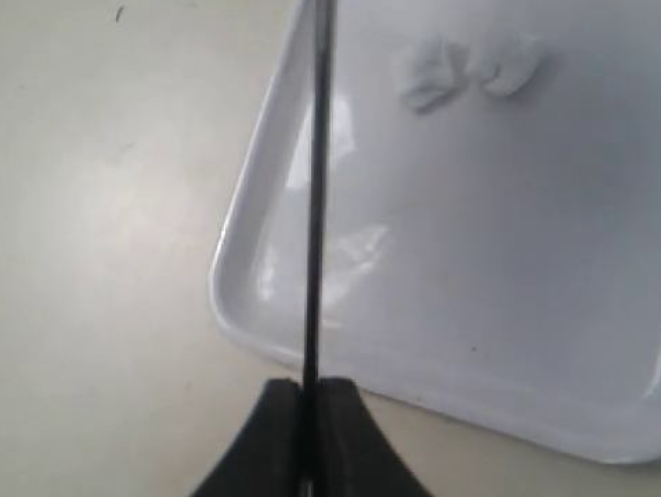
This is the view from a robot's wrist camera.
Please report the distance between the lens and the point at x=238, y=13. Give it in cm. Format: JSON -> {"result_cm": 34.2}
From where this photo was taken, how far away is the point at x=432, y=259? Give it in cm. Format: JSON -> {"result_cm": 26.9}
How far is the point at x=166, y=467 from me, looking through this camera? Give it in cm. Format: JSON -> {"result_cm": 29.7}
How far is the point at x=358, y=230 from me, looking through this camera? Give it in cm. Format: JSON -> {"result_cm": 28.5}
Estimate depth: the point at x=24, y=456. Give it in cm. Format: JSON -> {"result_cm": 33.2}
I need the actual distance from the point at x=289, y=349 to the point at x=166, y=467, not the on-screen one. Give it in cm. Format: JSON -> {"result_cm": 7.8}
